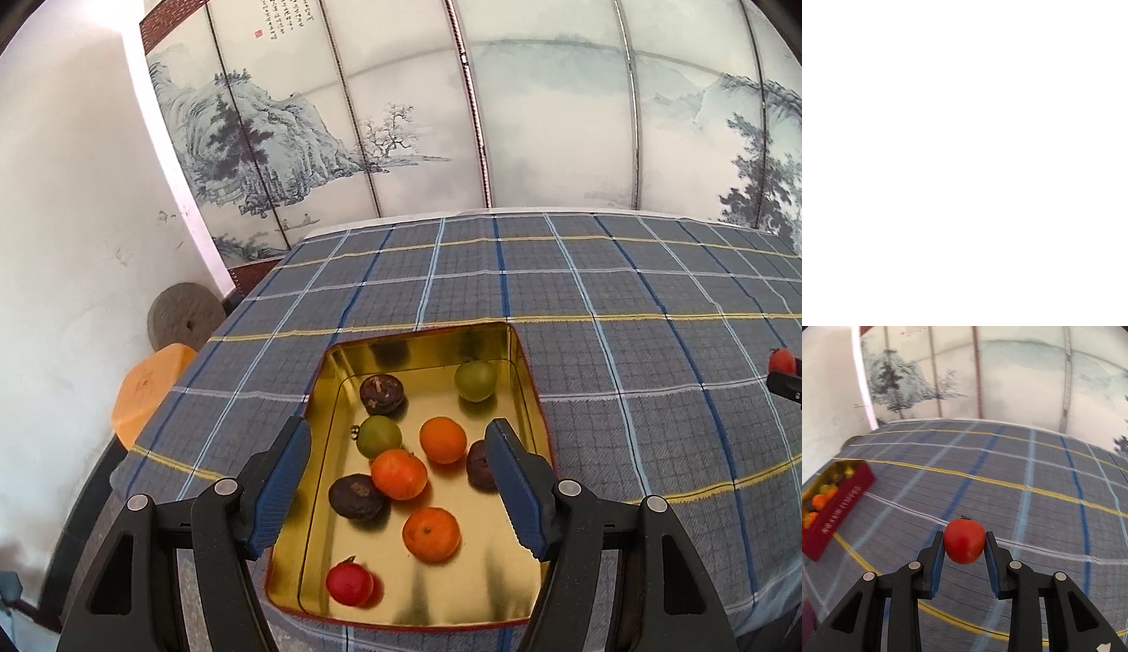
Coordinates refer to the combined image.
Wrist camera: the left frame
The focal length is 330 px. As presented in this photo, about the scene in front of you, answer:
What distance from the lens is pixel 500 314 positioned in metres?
0.366

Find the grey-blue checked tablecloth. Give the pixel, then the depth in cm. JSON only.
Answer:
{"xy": [606, 296], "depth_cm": 34.9}

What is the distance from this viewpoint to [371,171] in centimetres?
114.6

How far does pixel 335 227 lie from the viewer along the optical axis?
743 mm

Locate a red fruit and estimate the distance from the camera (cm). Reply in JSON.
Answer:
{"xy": [349, 585], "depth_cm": 15.2}

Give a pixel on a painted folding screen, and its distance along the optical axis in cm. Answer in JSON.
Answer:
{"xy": [448, 111], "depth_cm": 82.1}

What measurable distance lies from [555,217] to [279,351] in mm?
536

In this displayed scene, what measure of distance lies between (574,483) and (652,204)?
1.095 m

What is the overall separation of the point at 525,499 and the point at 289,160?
4.663ft

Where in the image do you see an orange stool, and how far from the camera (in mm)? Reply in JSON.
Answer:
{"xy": [147, 391], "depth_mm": 668}

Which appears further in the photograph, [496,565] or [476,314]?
[476,314]

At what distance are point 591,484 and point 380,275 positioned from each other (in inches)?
15.89

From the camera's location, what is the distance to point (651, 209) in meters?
0.757

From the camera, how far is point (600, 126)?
0.677m

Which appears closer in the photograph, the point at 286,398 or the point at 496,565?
the point at 496,565

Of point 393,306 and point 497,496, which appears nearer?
point 497,496

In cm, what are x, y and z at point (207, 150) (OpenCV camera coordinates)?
(-91.6, -84.4, 117.7)

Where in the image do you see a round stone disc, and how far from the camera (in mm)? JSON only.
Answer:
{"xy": [184, 323], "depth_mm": 1376}

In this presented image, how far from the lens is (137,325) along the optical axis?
1.190 m

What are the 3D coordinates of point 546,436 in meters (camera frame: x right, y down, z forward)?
(0.095, 0.071, 0.188)

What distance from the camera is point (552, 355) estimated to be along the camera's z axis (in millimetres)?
298

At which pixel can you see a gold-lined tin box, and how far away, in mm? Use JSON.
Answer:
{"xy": [522, 371], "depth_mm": 252}

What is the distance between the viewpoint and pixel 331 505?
0.201m
